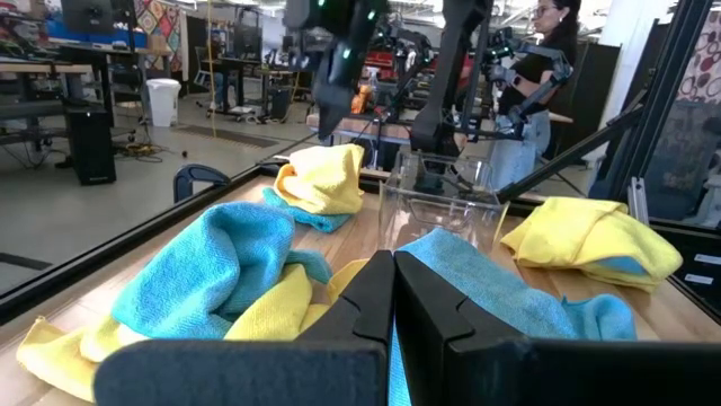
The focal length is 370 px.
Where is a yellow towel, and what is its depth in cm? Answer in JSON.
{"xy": [317, 181], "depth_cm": 54.8}
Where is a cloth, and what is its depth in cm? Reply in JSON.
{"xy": [606, 246], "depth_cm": 49.1}
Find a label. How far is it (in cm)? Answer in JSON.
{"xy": [702, 277], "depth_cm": 70.2}
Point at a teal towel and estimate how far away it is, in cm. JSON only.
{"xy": [214, 270], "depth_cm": 29.3}
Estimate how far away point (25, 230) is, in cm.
220.8
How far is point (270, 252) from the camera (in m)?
0.317
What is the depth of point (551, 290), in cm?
47.4
